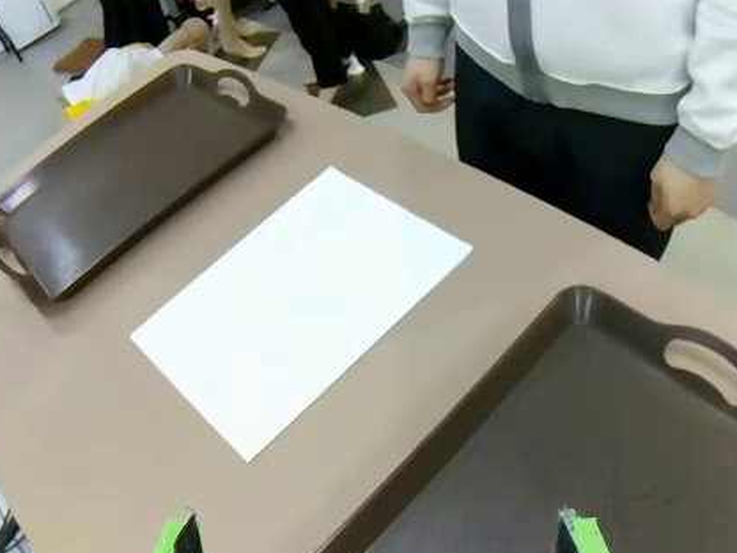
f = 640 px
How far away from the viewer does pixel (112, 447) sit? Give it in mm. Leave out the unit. 554
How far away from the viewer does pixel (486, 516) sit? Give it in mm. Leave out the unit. 451
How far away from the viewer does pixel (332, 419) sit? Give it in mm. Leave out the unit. 534
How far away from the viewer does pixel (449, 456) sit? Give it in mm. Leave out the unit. 485
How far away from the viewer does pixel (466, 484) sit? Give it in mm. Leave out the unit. 471
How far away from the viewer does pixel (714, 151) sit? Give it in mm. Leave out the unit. 673
